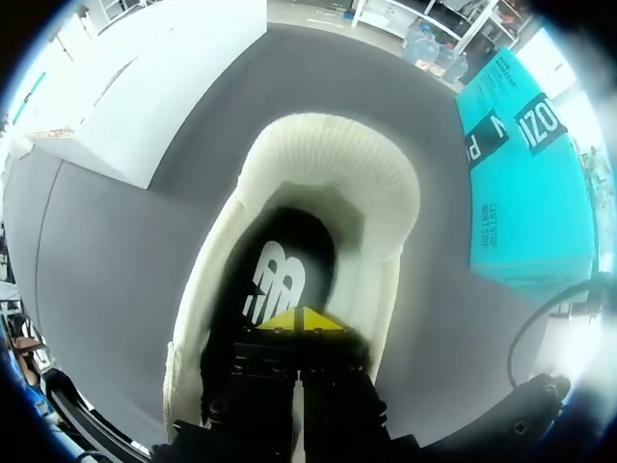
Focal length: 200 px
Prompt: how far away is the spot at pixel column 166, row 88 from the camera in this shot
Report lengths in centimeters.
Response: approx. 13 centimeters

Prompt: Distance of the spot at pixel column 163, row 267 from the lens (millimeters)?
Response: approx. 137 millimeters

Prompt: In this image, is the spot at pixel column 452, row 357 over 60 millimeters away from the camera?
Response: yes

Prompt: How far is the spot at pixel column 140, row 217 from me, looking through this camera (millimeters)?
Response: approx. 140 millimeters

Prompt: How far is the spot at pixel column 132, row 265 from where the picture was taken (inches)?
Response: approx. 5 inches

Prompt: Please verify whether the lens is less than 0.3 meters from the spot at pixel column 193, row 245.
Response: yes

